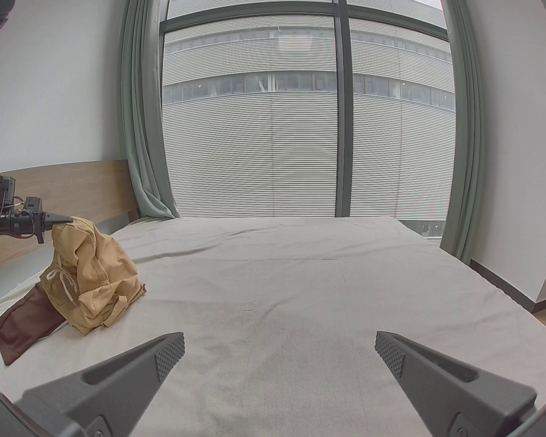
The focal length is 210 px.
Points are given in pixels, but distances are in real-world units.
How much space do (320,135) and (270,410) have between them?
154.3 centimetres

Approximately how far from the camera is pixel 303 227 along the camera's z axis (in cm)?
119.8

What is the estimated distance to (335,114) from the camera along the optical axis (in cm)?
140.6

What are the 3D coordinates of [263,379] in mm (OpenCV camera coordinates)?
(-19, 289, 308)

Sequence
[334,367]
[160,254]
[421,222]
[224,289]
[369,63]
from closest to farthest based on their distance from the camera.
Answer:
[334,367] < [224,289] < [160,254] < [369,63] < [421,222]

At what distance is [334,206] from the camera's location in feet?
5.018

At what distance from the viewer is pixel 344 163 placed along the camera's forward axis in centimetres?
137.7

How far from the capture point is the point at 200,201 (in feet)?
5.059

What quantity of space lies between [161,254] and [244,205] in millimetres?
812

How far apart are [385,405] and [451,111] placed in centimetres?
195.8

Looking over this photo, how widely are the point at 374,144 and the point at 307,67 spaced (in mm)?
747

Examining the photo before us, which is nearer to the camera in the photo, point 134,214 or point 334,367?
point 334,367

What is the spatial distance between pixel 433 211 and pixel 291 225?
1.198m

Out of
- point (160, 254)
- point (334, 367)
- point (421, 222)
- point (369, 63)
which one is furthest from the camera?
point (421, 222)

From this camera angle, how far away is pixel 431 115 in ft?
4.058

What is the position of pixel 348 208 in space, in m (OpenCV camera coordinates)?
(0.547, -0.078, 1.443)

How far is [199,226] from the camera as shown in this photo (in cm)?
126.5

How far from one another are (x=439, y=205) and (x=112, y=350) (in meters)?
2.057

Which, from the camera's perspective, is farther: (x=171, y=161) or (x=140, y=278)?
(x=171, y=161)

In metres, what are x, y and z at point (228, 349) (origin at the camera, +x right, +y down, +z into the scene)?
(-0.096, 0.274, 0.383)

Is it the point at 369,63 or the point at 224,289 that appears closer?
the point at 224,289

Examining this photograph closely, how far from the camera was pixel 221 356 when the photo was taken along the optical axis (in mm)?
364

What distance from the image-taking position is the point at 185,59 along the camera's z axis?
1.310 meters
